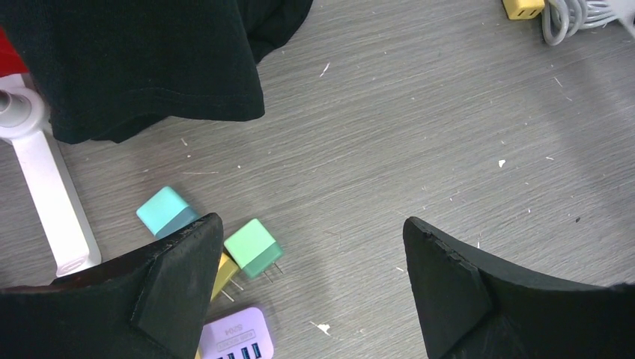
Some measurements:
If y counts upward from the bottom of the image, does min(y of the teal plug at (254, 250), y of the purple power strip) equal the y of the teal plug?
No
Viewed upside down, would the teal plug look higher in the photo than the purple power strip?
No
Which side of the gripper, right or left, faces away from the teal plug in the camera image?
Right
